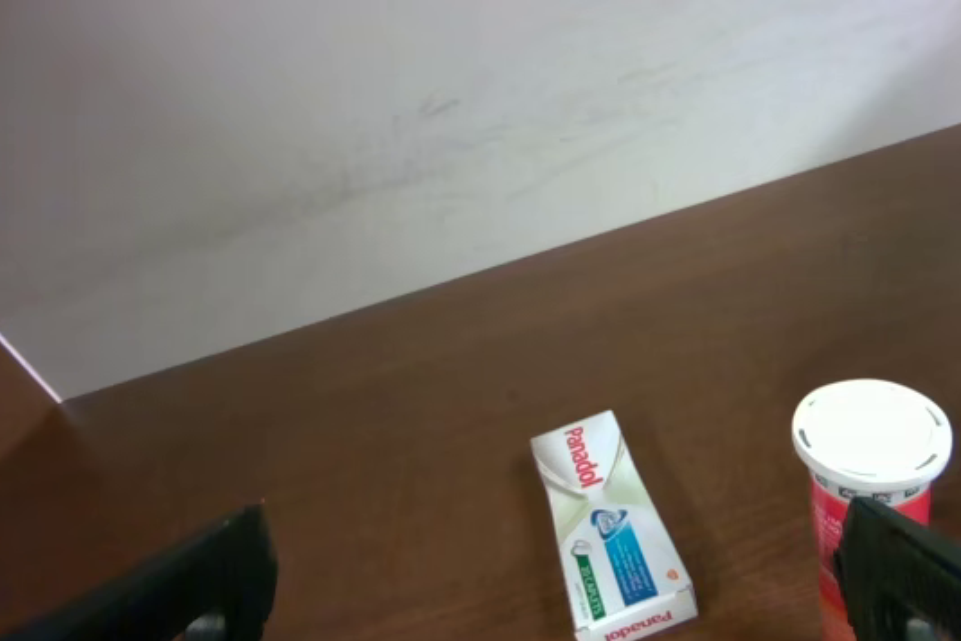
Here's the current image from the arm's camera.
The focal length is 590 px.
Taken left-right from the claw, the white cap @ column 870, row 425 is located 3.1 inches right.
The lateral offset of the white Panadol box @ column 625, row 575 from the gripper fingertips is 1.1 inches right.
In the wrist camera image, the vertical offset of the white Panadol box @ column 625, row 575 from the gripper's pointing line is 5.2 inches down.
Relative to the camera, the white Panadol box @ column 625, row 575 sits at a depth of 9.8 inches.
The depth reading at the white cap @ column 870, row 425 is 5.7 inches.
